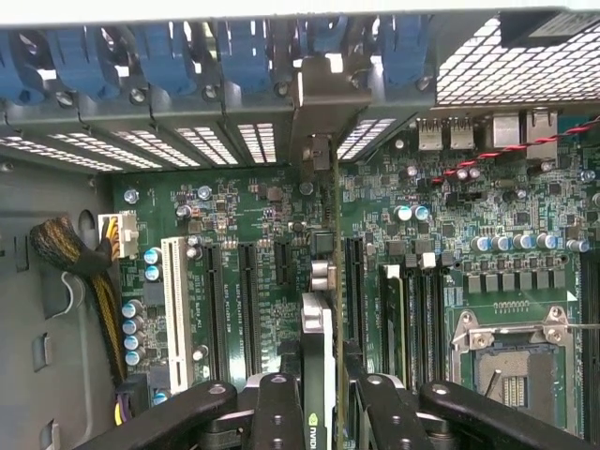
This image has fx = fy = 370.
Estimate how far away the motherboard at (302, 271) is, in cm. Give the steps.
True span ~ 27.9 cm
Endpoints: (120, 263), (581, 285)
Apparent span = sqrt((581 - 120)**2 + (285 - 263)**2) = 462 px
Depth = focal length * true span / apparent span = 370 * 27.9 / 462 = 22.3 cm
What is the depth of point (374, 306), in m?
0.220
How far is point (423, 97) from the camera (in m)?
0.108
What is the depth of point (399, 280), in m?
0.193
